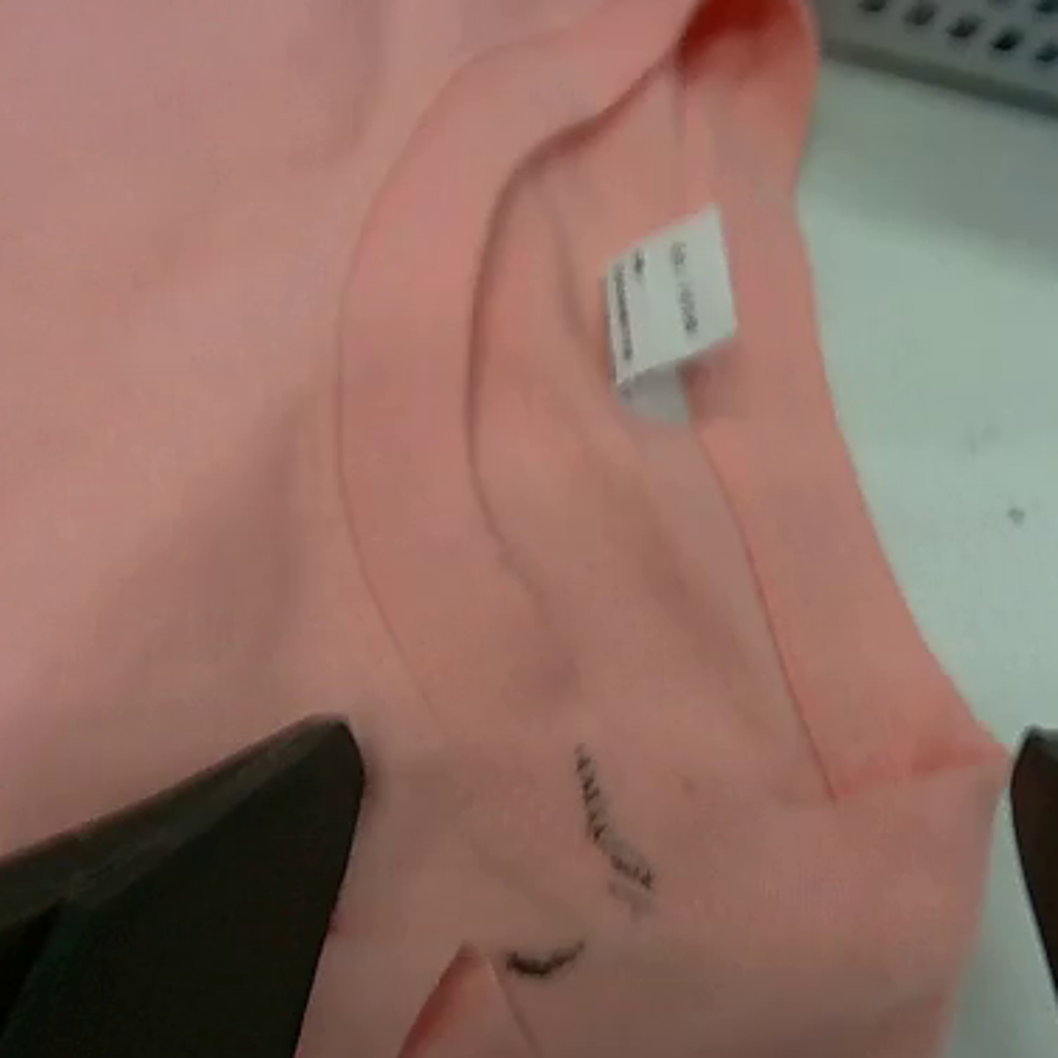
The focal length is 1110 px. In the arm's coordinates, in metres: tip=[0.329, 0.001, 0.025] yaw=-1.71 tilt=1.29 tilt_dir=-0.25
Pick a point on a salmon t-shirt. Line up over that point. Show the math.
Salmon t-shirt: pixel (209, 423)
Spot straight below the gripper: (625, 799)
Gap right in the image ≈ -0.069 m
Gap up in the image ≈ 0.054 m
Image right, in the arm's axes = (cos(yaw), sin(yaw)) = (cos(-1.71), sin(-1.71)) = (-0.139, -0.990)
Image up, in the arm's axes = (-sin(yaw), cos(yaw)) = (0.990, -0.139)
Move = gap right × image right + gap up × image up = -0.069 × (-0.139, -0.990) + 0.054 × (0.990, -0.139) = (0.063, 0.061) m
Goal = tip + move = (0.329, 0.001) + (0.063, 0.061) = (0.392, 0.062) m
Length of the move = √(0.063² + 0.061²) = 0.088 m
Lined up before the move (within 0.02 m)? 0.088 ≥ 0.02, so no
